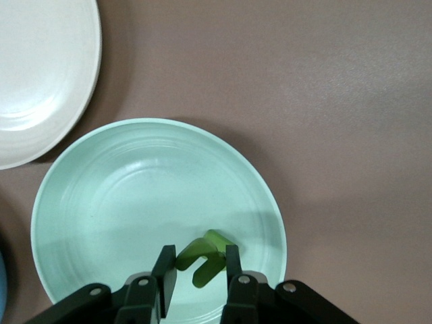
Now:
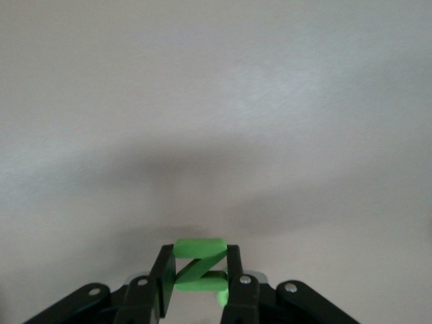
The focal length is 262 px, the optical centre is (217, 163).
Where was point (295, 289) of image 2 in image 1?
on the gripper
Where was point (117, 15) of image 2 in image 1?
out of view
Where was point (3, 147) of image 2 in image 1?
[377, 53]
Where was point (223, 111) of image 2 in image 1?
out of view
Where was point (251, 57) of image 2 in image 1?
out of view
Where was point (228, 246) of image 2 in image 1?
on the gripper
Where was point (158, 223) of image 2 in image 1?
out of view
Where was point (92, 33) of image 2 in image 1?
out of view
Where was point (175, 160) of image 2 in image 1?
out of view
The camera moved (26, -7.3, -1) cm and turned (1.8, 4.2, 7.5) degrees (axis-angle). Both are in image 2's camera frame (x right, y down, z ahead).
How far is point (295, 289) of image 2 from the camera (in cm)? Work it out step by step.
In image 1: it moves with the camera, so can't triangulate
Depth ≈ 10.6 cm
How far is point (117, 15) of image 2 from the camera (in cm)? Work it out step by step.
In image 1: out of view, so can't triangulate
Depth ≈ 19.1 cm
